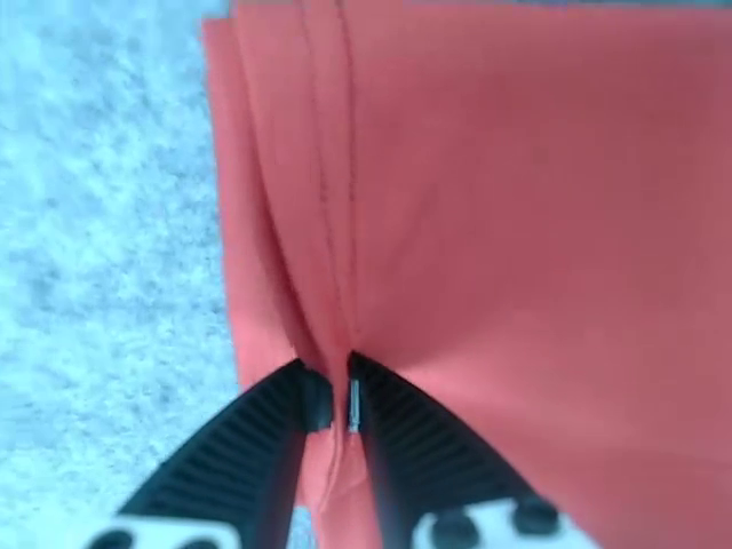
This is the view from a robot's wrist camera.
Say how far the point at <57, 426> is from the point at <575, 207>. (Unit: inches) Round it. Number only.
Answer:
6
Of the point at <620, 104> and the point at <23, 375>, which has the smaller depth?
Answer:
point at <620, 104>
how far is it the point at <413, 468> to the red shirt located at <516, 229>
(Unit: inches) Round it. Number only.
Answer:
2
How far away does the point at <57, 426> sit from the point where this was shot, in inches? Round it. Number only.
Answer:
6
How long would a straight line from the point at <23, 375> to the point at <239, 138> be, in inches? Round it. Number only.
Answer:
4
Depth reading at the red shirt located at <516, 229>, in inches? Round it. Number only.
Answer:
4
how far away is the point at <575, 207> from the camera in this shot
(Unit: inches) Round it. Number only.
Answer:
4
